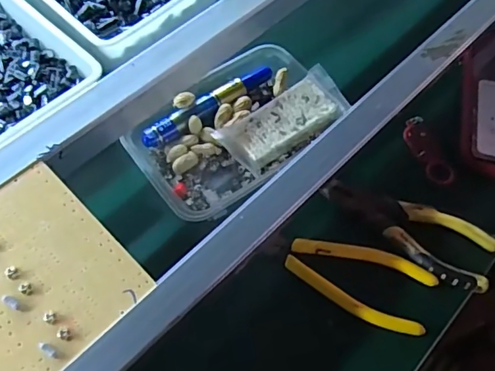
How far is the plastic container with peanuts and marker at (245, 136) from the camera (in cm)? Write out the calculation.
Opposite edges: (155, 189), (323, 68)
True size across the line of sight ≈ 17.2 cm
Apparent size = √((323 − 155)² + (189 − 68)²) = 207 px
Focal length ≈ 500 px
Distance from the camera = focal length × true size ÷ apparent size = 500 × 17.2 ÷ 207 = 41.5 cm
